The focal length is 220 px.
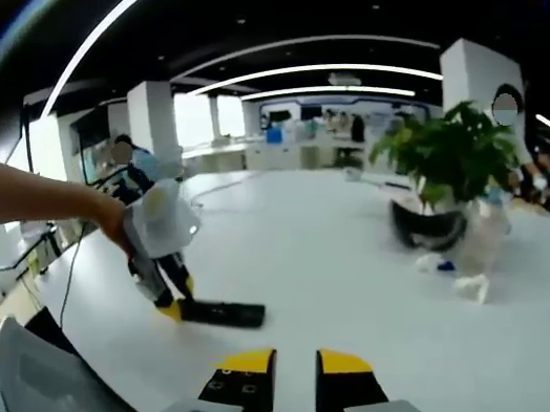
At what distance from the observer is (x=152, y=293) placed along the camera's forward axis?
23.5 cm

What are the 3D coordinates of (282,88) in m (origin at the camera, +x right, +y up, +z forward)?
(0.155, 3.411, 5.761)

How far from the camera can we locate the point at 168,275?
290 mm

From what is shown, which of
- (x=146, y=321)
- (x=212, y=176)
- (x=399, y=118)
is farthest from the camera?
(x=399, y=118)

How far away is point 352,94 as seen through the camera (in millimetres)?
5347

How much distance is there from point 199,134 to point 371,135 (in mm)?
4333

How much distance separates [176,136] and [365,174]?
15.125 feet

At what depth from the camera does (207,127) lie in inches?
227.24

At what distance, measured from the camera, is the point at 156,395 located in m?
0.161

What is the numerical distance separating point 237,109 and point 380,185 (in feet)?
20.427

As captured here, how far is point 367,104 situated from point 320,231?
609.0cm

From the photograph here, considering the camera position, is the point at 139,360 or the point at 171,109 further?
the point at 171,109

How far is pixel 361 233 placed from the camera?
47.8cm

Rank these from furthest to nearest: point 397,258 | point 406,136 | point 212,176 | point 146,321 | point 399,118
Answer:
point 399,118 > point 212,176 > point 406,136 > point 397,258 > point 146,321

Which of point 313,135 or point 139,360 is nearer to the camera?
point 139,360

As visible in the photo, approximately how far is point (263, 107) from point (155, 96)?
3.296 metres

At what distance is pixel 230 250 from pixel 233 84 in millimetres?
6497

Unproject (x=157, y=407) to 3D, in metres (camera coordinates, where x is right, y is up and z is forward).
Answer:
(-0.144, -0.218, 0.146)

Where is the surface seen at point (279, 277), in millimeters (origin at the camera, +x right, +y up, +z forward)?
(7, -121, 365)

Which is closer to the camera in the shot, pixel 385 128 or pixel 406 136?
pixel 406 136

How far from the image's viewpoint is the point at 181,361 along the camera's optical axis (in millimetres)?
214

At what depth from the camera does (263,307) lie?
0.282m

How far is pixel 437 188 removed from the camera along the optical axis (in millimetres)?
367
